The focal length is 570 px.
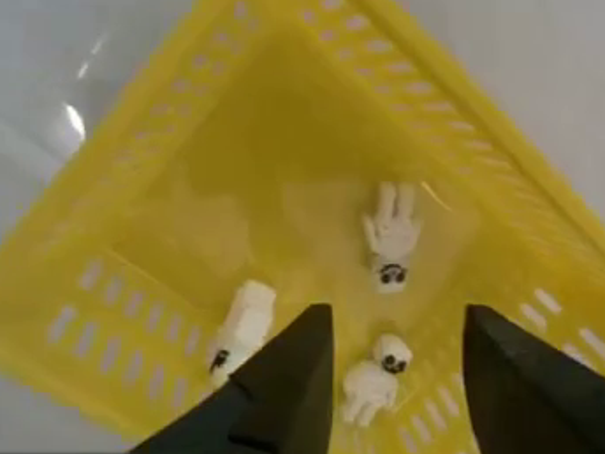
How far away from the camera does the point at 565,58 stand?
0.601 ft

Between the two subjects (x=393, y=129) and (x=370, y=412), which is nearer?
(x=393, y=129)

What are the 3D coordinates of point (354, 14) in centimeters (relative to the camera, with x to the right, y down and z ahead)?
(1.2, -4.7, 12.8)

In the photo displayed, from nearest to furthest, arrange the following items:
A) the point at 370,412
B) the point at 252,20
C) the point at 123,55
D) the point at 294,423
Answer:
the point at 294,423 < the point at 252,20 < the point at 123,55 < the point at 370,412

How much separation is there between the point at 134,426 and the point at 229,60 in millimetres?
99

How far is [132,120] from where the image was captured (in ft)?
0.39

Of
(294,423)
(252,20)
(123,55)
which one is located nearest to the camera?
(294,423)

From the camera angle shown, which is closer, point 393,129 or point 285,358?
point 285,358

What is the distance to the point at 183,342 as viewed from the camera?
6.96 inches

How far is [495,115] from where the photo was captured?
0.13 m

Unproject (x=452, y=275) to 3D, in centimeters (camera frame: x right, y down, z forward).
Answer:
(5.3, 1.7, 19.9)

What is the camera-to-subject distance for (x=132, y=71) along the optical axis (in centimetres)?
17.0

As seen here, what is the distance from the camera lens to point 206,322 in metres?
0.19

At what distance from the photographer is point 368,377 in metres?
0.20

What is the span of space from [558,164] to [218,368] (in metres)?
0.13

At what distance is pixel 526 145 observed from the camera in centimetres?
13.1

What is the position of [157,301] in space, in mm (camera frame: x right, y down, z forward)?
(-44, 23, 182)

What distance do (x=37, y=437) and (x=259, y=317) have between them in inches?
3.61

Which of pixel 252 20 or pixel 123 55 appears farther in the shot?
pixel 123 55

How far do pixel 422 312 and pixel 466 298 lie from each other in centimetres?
1.7

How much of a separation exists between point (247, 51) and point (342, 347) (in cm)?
10.3

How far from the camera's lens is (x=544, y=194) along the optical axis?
0.454 ft
